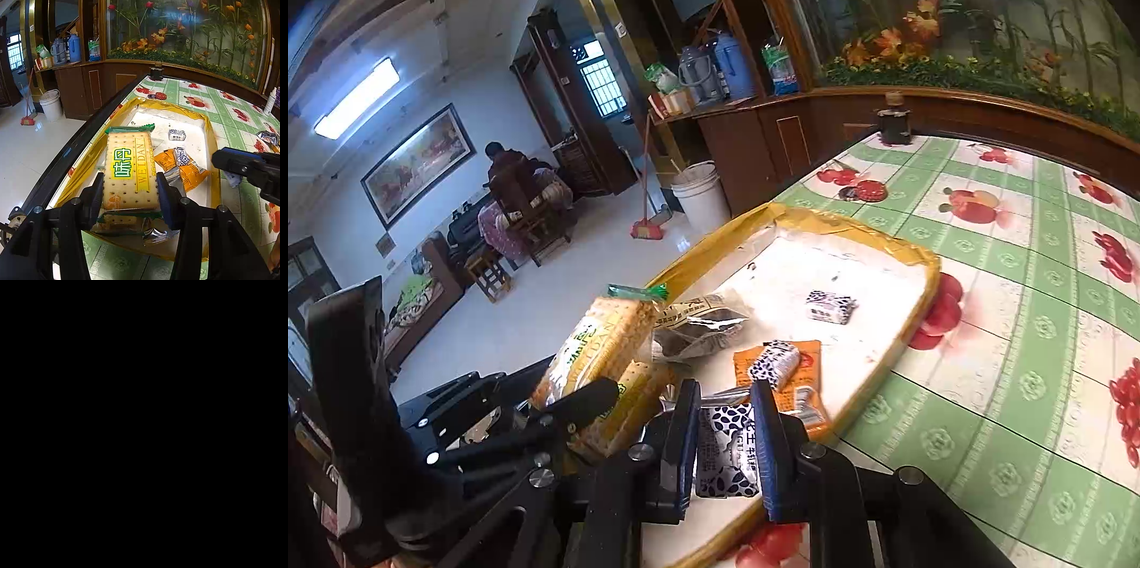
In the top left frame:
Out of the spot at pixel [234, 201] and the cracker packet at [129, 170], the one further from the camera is the spot at pixel [234, 201].
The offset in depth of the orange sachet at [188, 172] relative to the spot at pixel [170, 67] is -924 mm.
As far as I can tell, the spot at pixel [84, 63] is 1132 mm from the camera.
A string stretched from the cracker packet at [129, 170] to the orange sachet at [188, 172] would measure 117 mm.
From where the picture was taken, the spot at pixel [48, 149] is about 1186 mm away.
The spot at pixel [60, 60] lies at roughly 1136 mm from the camera.
